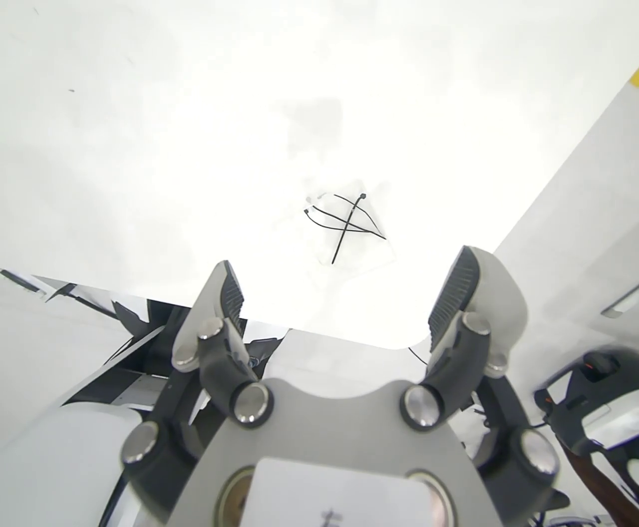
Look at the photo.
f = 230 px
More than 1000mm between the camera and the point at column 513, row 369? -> Yep.
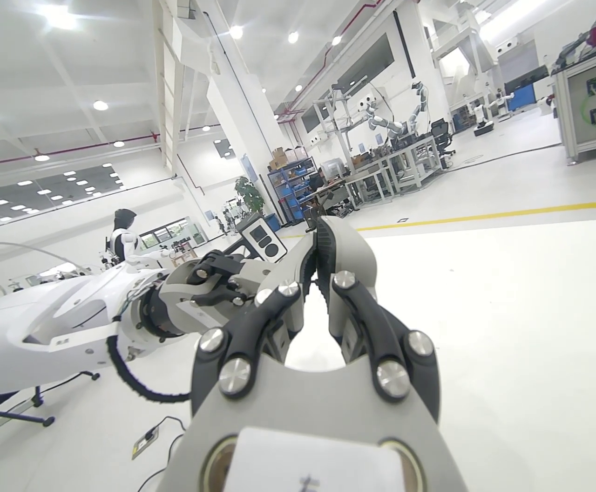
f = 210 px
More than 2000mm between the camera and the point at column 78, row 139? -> Yep.
